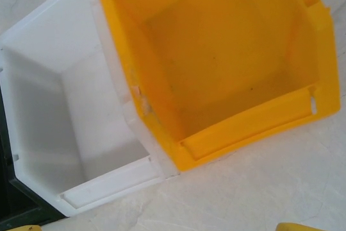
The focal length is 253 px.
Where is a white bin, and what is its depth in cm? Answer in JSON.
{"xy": [105, 181], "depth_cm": 21.7}
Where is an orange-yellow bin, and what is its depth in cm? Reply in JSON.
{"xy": [240, 132], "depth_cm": 17.2}
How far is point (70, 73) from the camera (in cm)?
30.1
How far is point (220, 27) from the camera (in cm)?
23.5
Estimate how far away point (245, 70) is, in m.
0.220
